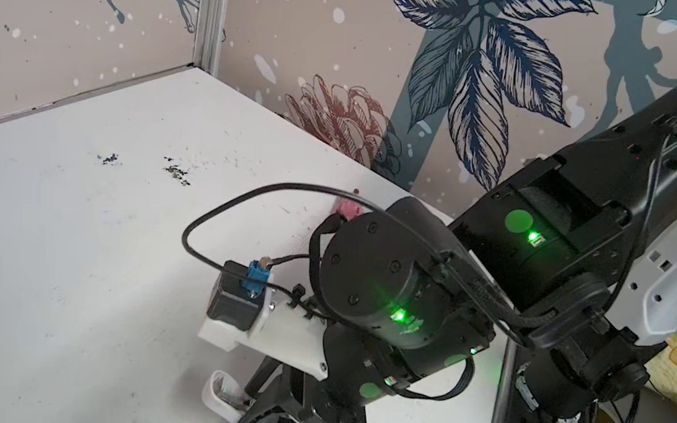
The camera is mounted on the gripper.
### Out of the surface at (129, 421) and the surface at (77, 279), which is closer in?
a) the surface at (129, 421) b) the surface at (77, 279)
a) the surface at (129, 421)

### Out of the surface at (625, 7) and the surface at (537, 178), which is closer in?
a) the surface at (537, 178) b) the surface at (625, 7)
a) the surface at (537, 178)

### Out of the surface at (649, 85) and the surface at (616, 312), which is closer in?
a) the surface at (649, 85) b) the surface at (616, 312)
b) the surface at (616, 312)

### Measure the surface at (77, 279) to the surface at (649, 85), straight line.
a) 73.6 cm b) 109.3 cm
a) 73.6 cm

### Compute the norm of the vector from the surface at (625, 7) to the surface at (537, 178).
a) 31.6 cm b) 44.6 cm
b) 44.6 cm

### In this picture, how far from the camera is the surface at (302, 396)?
a) 29.5 cm b) 50.2 cm c) 85.4 cm d) 145.3 cm
a) 29.5 cm

